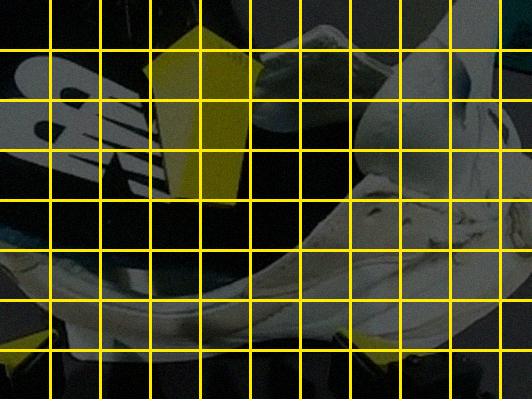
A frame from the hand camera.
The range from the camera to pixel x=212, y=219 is 9.3 cm.
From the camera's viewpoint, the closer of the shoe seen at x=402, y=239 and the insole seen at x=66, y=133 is the insole.
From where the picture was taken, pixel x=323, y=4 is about 32.1 cm away.
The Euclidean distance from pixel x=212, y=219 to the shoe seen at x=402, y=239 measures 5.2 cm.
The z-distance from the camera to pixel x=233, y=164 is 9.1 cm.
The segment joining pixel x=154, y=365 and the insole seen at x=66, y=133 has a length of 14.0 cm.
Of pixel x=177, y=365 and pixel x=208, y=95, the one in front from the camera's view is pixel x=208, y=95.
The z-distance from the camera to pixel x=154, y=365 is 16.5 cm.
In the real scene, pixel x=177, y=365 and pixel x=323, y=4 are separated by 32.1 cm, point to point.
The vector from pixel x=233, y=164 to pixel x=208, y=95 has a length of 1.8 cm.
